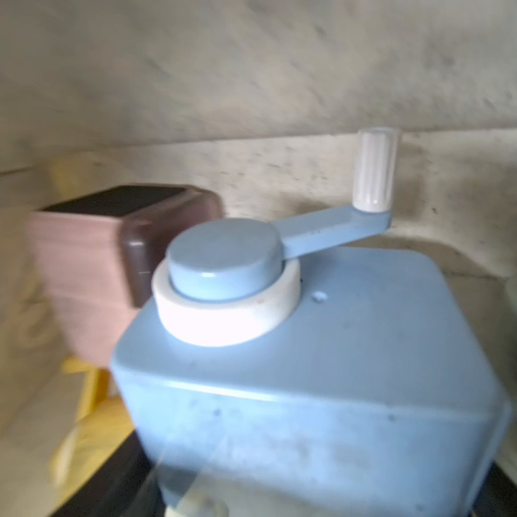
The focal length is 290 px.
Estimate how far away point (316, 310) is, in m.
0.07
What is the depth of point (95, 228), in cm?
11.5
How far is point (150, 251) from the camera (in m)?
0.12
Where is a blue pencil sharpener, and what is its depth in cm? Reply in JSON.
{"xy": [303, 372], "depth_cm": 5.4}
